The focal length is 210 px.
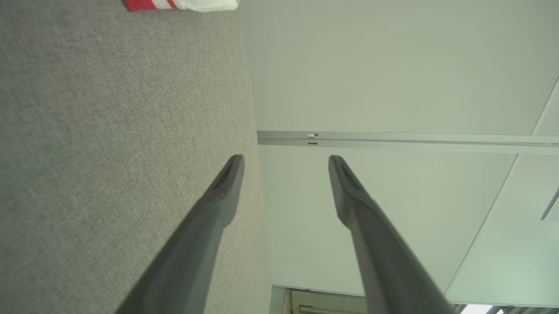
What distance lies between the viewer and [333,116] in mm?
752

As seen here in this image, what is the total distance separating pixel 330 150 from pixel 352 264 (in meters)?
0.69

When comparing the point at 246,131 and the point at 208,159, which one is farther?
the point at 246,131

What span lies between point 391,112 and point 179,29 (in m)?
0.70

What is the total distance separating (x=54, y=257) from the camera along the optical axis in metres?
0.11

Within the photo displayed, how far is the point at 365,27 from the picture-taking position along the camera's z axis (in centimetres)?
60.8

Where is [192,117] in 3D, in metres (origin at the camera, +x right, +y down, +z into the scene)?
(-0.086, -0.033, 0.210)

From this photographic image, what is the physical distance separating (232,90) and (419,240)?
43.35 inches

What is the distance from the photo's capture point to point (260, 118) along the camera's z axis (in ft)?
2.62

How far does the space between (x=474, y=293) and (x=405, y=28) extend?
1.34 m

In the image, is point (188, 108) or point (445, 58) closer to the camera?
point (188, 108)

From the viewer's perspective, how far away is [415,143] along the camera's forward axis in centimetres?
76.2

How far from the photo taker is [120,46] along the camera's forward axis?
134 millimetres

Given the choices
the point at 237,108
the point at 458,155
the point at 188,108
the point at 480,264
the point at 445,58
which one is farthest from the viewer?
the point at 480,264

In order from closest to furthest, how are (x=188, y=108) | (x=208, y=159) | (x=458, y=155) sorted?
(x=188, y=108) < (x=208, y=159) < (x=458, y=155)

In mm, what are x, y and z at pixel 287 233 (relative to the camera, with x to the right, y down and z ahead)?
(39, 429, 1090)

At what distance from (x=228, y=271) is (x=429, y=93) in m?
0.74

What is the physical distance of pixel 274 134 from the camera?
830 mm

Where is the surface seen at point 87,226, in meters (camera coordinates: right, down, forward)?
(-0.114, 0.046, 0.122)

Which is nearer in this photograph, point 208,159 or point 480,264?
point 208,159

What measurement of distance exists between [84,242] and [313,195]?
881 millimetres

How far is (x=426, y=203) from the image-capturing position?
872 mm

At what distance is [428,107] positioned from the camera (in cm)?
68.7
